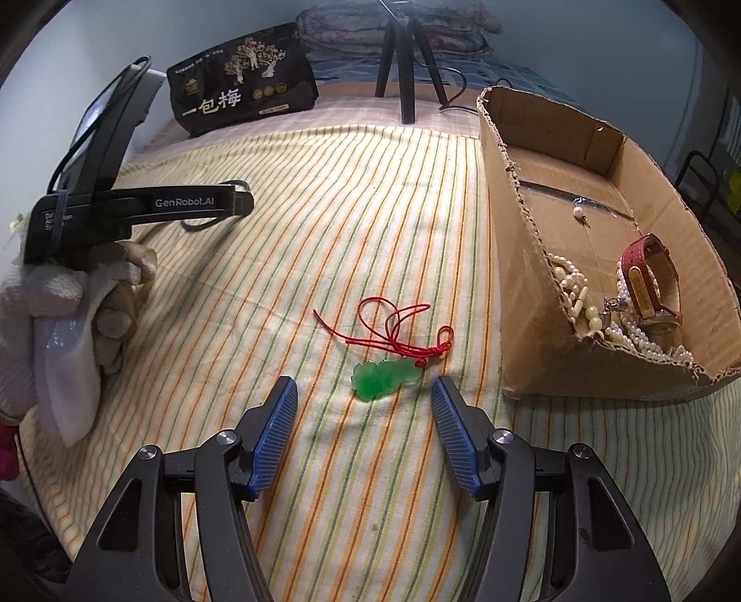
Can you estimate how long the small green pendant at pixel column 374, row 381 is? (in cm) About 2.9 cm
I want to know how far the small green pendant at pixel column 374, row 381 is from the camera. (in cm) About 12.3 cm
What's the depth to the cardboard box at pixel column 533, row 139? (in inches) About 8.3 in
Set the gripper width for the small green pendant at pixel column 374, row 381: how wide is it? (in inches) About 0.6 in
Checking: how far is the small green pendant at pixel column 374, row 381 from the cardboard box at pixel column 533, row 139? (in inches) About 10.8 in
